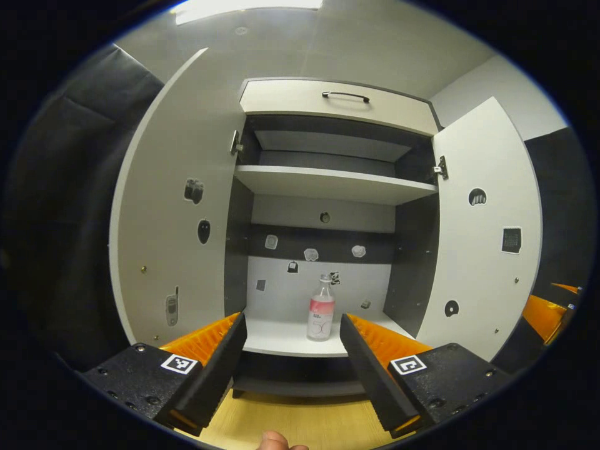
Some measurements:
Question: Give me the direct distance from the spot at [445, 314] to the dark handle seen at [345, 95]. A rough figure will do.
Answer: 23 inches

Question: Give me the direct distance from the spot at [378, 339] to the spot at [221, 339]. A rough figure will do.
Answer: 4 inches

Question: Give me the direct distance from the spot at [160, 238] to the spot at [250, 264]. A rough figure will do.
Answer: 18 inches

